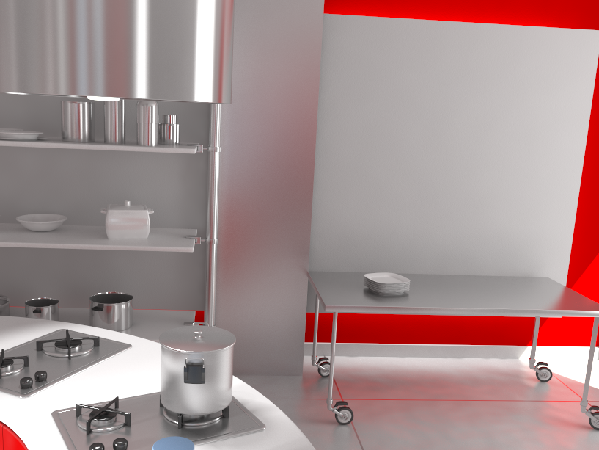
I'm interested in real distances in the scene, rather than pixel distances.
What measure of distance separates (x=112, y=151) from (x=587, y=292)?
3358mm

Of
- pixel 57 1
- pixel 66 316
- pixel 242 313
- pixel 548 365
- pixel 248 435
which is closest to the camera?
pixel 57 1

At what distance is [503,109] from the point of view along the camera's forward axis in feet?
13.2

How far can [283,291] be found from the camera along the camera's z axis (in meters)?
3.99

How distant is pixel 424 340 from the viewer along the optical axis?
4561 millimetres

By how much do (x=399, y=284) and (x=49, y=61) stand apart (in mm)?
2611

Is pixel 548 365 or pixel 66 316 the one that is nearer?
pixel 66 316

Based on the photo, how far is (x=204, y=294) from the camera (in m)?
4.01

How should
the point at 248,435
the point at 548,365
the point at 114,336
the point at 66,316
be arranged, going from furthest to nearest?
the point at 548,365
the point at 66,316
the point at 114,336
the point at 248,435

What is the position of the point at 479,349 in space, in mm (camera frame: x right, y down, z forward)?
(1268, 879, 4600)

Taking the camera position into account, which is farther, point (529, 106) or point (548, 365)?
point (548, 365)

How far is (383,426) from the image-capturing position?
3495mm

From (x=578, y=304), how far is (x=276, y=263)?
172 centimetres

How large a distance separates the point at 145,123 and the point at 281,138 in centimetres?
86

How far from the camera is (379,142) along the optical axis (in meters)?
3.97

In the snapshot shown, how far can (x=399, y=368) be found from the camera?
14.2ft

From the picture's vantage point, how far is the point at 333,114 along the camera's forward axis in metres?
3.91

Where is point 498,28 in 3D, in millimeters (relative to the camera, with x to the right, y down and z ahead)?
(1175, -1158, 3939)

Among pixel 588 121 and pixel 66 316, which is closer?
pixel 66 316

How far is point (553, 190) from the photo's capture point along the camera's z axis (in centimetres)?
415

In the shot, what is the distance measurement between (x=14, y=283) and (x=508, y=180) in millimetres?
3098

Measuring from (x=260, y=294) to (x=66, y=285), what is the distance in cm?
119

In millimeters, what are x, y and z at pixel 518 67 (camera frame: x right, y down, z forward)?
(1316, -941, 3994)
